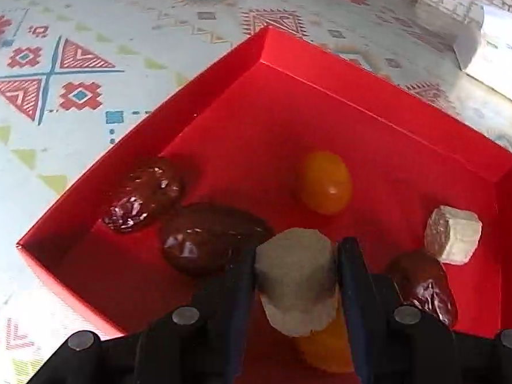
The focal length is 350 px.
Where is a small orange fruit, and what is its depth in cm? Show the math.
Pixel: (326, 189)
Edges: (323, 213), (327, 152)
Size in pixels = √((327 - 323)² + (213 - 152)²) = 61 px
Real size ≈ 3.2 cm
Distance = focal length · real size / size in pixels = 350 · 3.2 / 61 = 18.4 cm
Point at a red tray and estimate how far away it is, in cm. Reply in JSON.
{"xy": [275, 101], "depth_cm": 25.7}
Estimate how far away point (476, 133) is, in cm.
25.7
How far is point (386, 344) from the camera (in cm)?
7.1
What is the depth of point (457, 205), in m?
0.24
